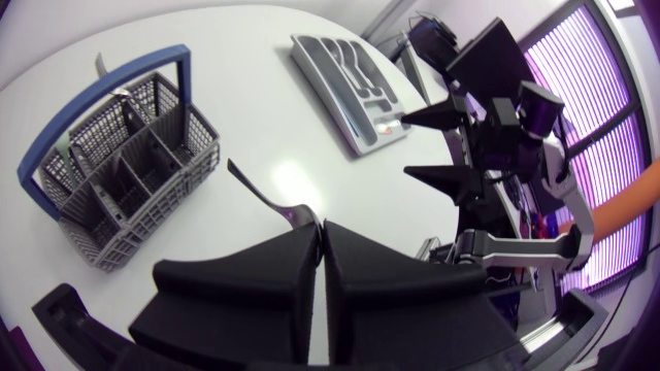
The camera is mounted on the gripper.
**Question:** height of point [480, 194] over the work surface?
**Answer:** Its height is 27.0cm.

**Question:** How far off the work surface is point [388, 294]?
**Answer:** It's 32.9cm up.

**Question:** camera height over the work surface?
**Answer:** It's 36.2cm up.

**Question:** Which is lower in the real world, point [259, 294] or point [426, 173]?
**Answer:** Point [426, 173] is lower.

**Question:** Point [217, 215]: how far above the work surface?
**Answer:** It's 0.0cm up.

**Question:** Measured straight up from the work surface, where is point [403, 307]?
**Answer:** It's 32.9cm up.

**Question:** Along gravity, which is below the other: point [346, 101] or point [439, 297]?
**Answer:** Point [346, 101] is lower.

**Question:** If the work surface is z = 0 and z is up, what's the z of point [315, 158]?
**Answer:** It's 0.0cm up.

